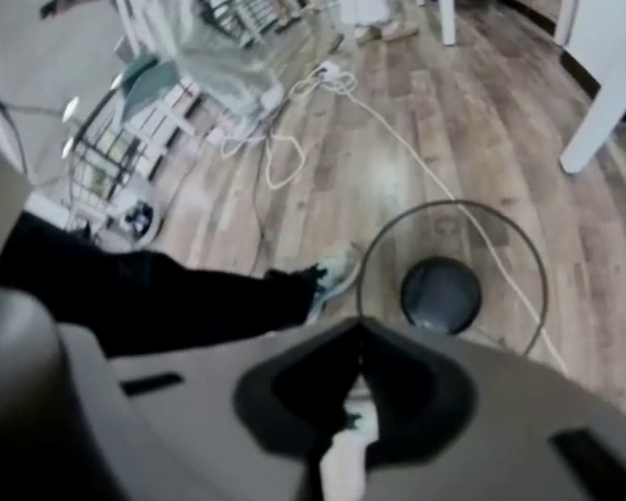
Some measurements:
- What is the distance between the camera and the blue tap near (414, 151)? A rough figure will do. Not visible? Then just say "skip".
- skip
- Range to the spot at pixel (437, 240)? A rough figure will do.
- roughly 17 inches
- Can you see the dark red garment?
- no
- Give a pixel on a brown wood-plank floor, and its distance along the optical axis in inches. Not visible? Then just say "skip".
- (501, 113), 15 inches
